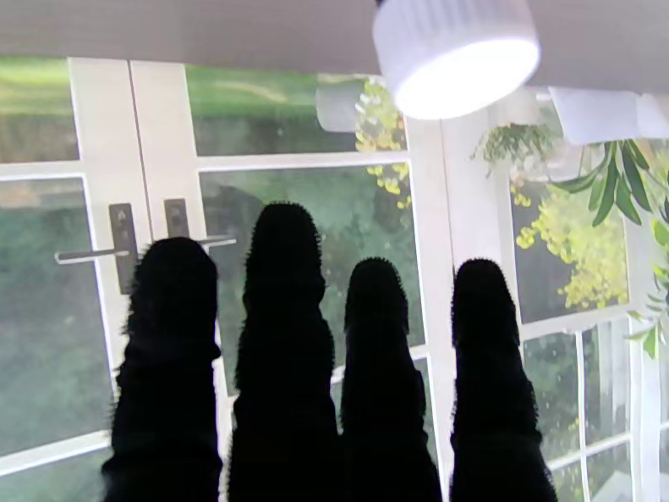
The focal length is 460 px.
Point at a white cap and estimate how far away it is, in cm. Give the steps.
Pixel: (452, 36)
Opposite edges: (379, 62), (530, 12)
Span in pixels = √((530 - 379)² + (62 - 12)²) = 159 px
True span ≈ 2.9 cm
Depth = focal length × true span / span in pixels = 460 × 2.9 / 159 = 8.4 cm
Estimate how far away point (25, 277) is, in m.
0.341
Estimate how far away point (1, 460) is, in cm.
33.5
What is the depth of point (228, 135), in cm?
40.4
